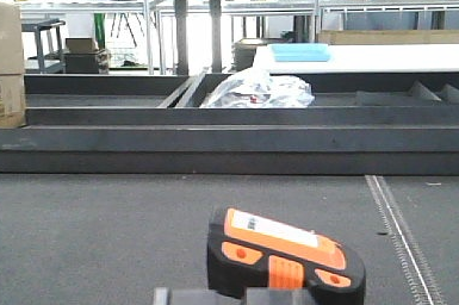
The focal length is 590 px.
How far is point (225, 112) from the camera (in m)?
1.15
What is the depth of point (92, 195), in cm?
88.7
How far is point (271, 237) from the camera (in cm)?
36.0
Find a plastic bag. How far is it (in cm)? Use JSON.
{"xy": [250, 87], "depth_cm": 167.6}
